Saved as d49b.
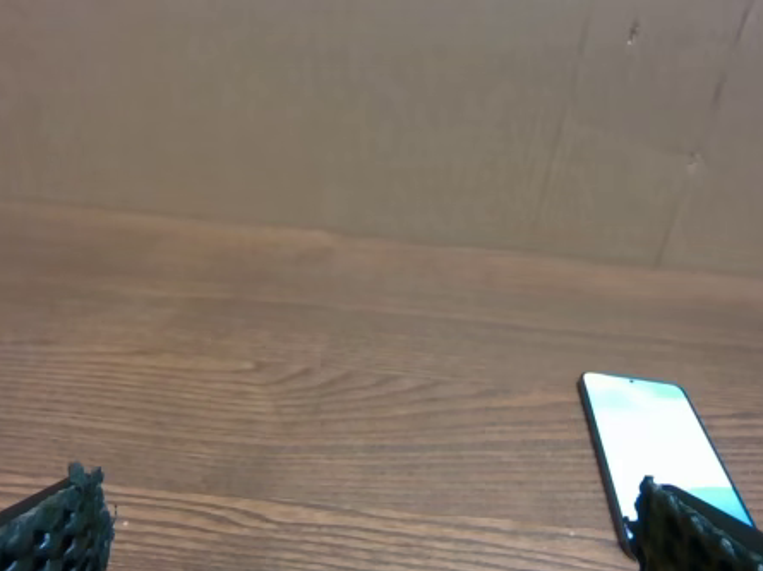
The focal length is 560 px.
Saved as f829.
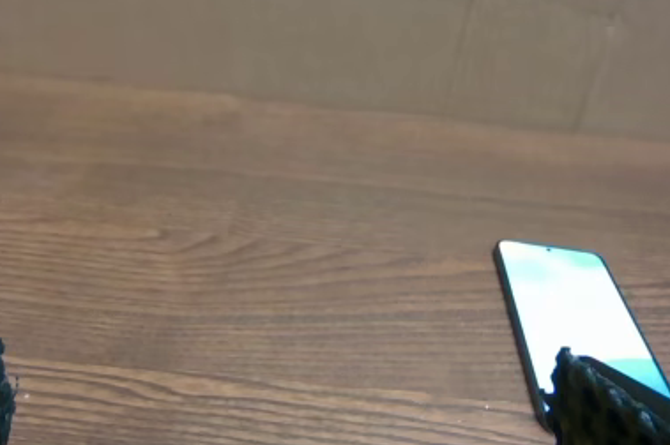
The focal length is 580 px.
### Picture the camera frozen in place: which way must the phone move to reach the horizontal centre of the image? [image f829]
left

